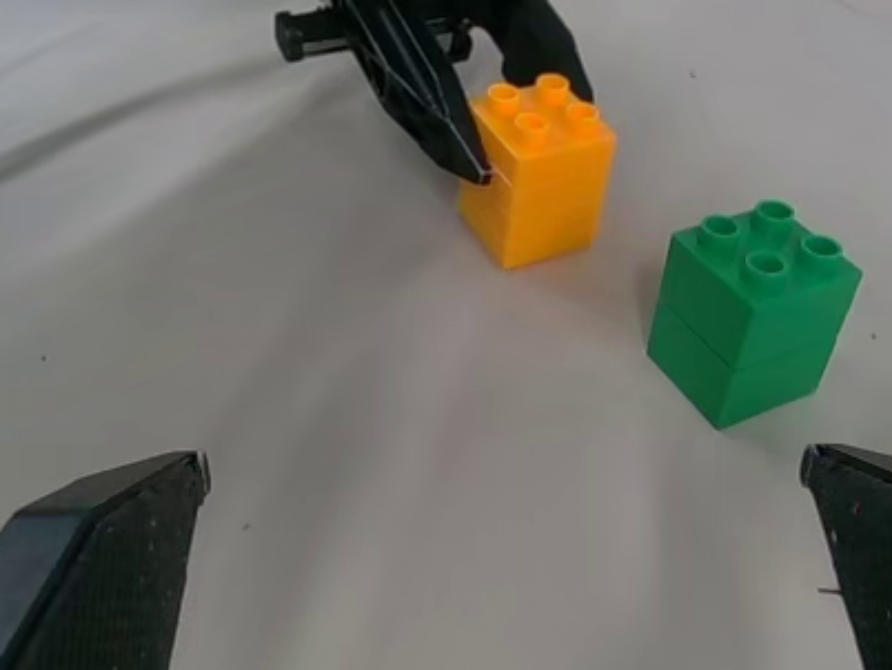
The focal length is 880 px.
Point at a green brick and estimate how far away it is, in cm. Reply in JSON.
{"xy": [764, 287], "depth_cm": 19.1}
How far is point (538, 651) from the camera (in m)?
0.171
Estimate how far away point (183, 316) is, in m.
0.241
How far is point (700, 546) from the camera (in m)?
0.188
